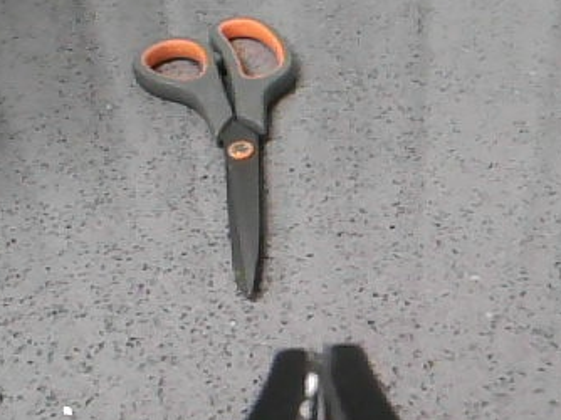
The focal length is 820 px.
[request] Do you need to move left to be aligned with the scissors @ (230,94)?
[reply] Yes.
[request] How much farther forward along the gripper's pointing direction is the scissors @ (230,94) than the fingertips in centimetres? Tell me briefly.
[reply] 29.0 cm or so.
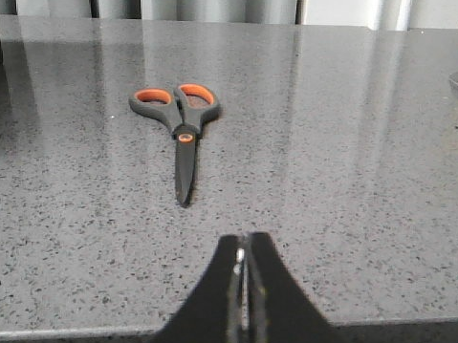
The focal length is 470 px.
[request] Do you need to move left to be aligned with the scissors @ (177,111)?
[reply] Yes.
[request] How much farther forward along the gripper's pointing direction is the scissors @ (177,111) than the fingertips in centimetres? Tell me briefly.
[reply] 28.1 cm or so.
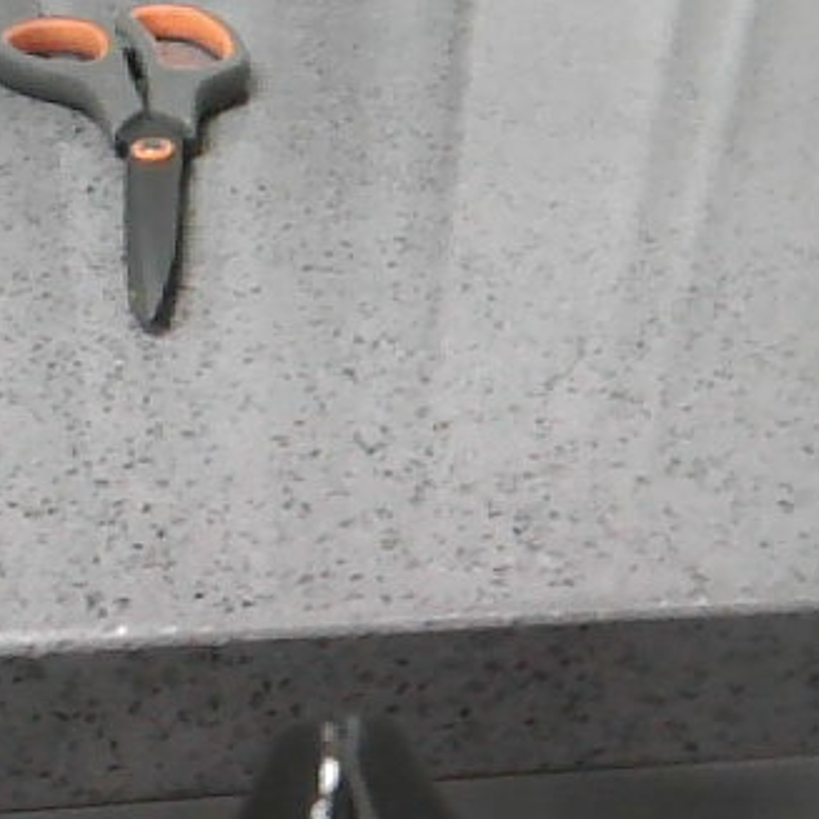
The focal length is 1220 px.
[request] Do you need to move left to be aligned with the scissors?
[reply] Yes.
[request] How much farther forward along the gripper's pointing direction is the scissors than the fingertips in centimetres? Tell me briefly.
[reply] 28.3 cm or so.
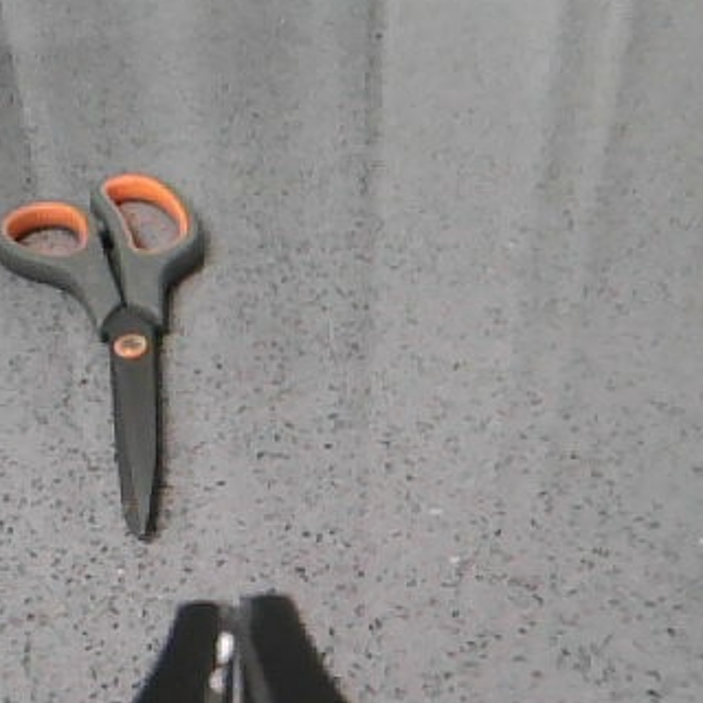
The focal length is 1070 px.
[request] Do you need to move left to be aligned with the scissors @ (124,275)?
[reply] Yes.
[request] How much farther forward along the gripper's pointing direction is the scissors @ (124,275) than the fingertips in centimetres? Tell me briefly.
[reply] 27.5 cm or so.
